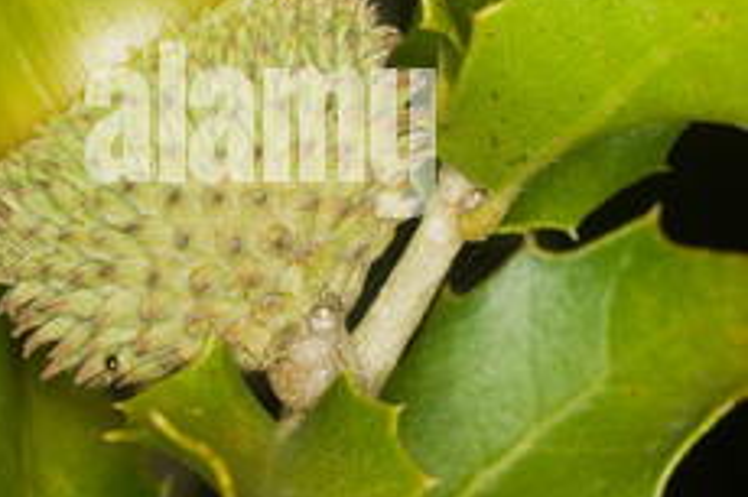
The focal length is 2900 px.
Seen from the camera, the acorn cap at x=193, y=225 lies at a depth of 125 millimeters.
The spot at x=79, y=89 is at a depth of 126 millimeters.
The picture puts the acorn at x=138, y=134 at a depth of 126 millimeters.
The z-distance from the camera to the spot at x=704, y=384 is 131 millimeters.
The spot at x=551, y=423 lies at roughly 135 millimeters from the camera.
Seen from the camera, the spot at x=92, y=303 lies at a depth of 127 millimeters.
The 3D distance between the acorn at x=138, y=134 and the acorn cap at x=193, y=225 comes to 5 millimeters.
